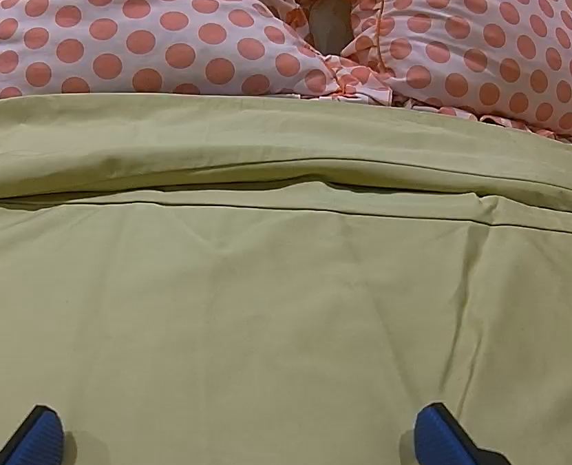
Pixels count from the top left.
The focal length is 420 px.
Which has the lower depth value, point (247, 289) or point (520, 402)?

point (520, 402)

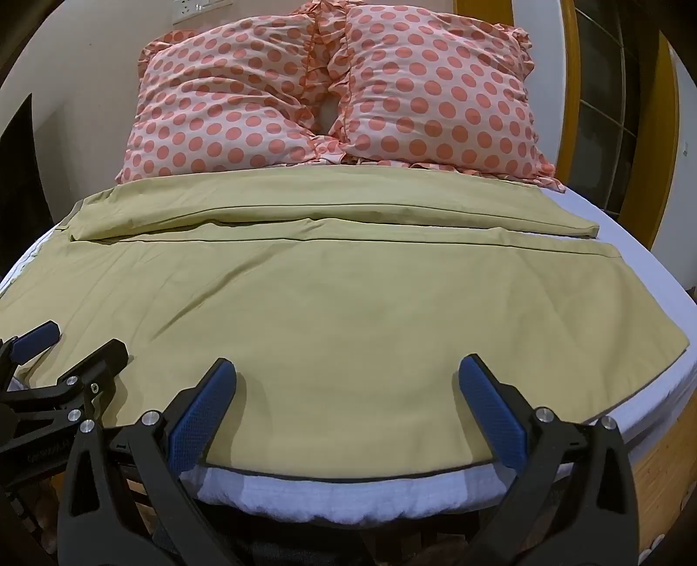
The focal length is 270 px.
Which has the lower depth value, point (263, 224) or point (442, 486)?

point (442, 486)

